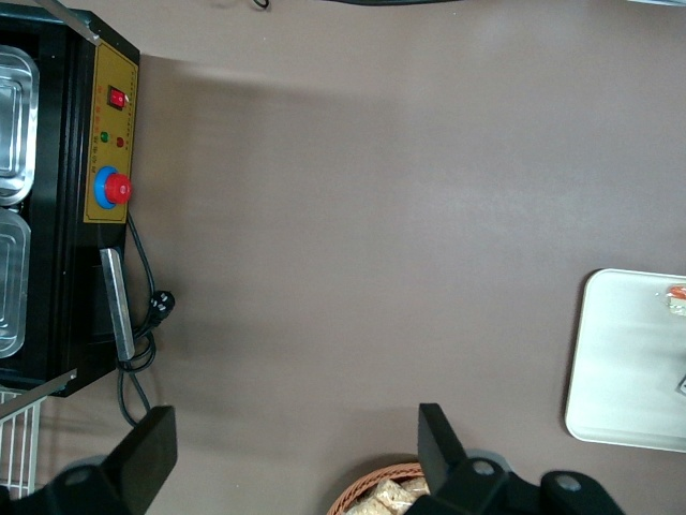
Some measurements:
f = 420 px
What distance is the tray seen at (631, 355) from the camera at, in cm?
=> Approx. 59.6 centimetres.
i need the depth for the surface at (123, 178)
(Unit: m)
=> Approx. 0.529 metres.
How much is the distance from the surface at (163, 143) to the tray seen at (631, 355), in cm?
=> Approx. 73.9 centimetres.
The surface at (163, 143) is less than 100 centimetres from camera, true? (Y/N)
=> Y.
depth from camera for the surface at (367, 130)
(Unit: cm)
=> Approx. 58.5 centimetres.
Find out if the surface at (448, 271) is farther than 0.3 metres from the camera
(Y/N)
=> Y.
